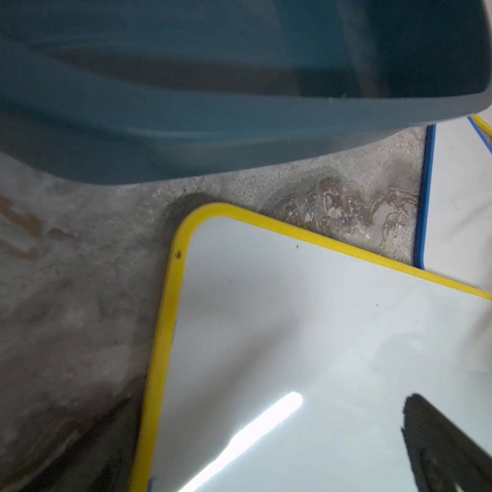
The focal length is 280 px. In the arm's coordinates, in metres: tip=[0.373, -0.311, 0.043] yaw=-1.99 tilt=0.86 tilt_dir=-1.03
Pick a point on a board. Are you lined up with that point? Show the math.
Board: at (306, 330)
Spot straight below the gripper: (234, 389)
Error right in the picture ≈ 0.040 m
Error up in the picture ≈ 0.021 m
Picture right, in the arm's axes = (cos(yaw), sin(yaw)) = (cos(-1.99), sin(-1.99)) = (-0.407, -0.913)
Picture up, in the arm's axes = (-sin(yaw), cos(yaw)) = (0.913, -0.407)
Move = error right × picture right + error up × picture up = 0.040 × (-0.407, -0.913) + 0.021 × (0.913, -0.407) = (0.003, -0.045) m
Goal = tip + move = (0.373, -0.311) + (0.003, -0.045) = (0.376, -0.356) m
Length of the move = √(0.003² + (-0.045)²) = 0.045 m
Lined up (within 0.02 m)? 0.045 ≥ 0.02, so no
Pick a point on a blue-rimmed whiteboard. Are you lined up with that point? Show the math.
Blue-rimmed whiteboard: at (479, 241)
Spot straight below the gripper: (234, 389)
Error right in the picture ≈ 0.265 m
Error up in the picture ≈ 0.093 m
Picture right, in the arm's axes = (cos(yaw), sin(yaw)) = (cos(-1.99), sin(-1.99)) = (-0.407, -0.913)
Picture up, in the arm's axes = (-sin(yaw), cos(yaw)) = (0.913, -0.407)
Move = error right × picture right + error up × picture up = 0.265 × (-0.407, -0.913) + 0.093 × (0.913, -0.407) = (-0.023, -0.280) m
Goal = tip + move = (0.373, -0.311) + (-0.023, -0.280) = (0.350, -0.591) m
Length of the move = √((-0.023)² + (-0.280)²) = 0.281 m
Lined up (within 0.02 m)? 0.281 ≥ 0.02, so no
